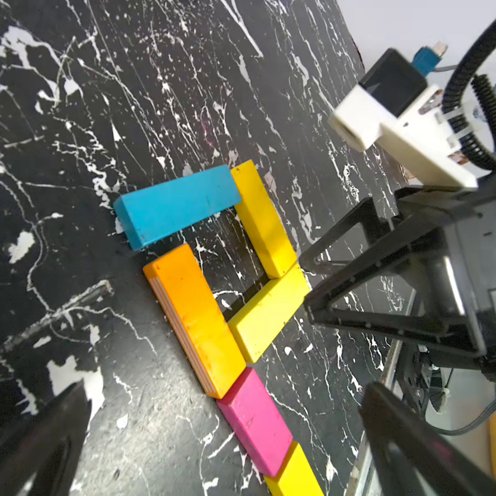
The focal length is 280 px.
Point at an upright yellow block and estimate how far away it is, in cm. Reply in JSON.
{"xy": [265, 224], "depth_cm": 22.2}
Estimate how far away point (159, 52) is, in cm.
21.0
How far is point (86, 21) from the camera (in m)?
0.177
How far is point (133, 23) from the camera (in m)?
0.200
